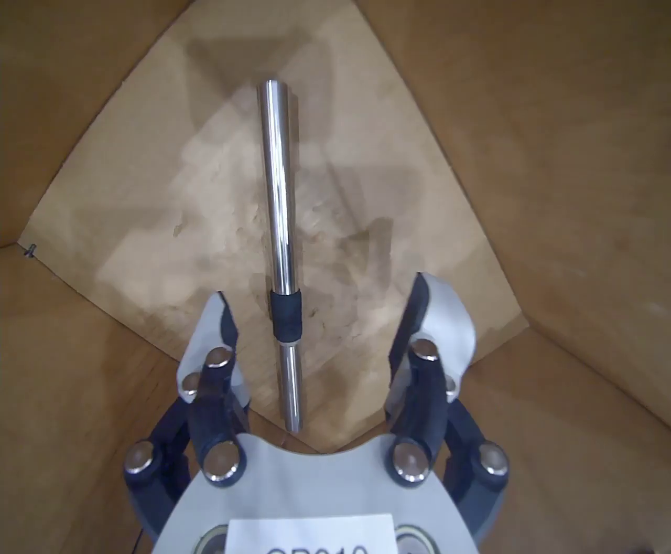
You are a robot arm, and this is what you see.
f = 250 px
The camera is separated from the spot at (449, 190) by 15.8 cm.
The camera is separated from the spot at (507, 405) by 16.8 cm.
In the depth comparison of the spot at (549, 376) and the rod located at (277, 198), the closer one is the rod located at (277, 198).
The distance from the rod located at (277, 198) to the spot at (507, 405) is 20.1 cm.
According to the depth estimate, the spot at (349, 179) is 14.8 cm from the camera.
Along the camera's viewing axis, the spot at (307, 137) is 13.8 cm out.
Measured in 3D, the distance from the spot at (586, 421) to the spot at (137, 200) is 28.7 cm.
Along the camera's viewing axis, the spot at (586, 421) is 13.4 cm out.
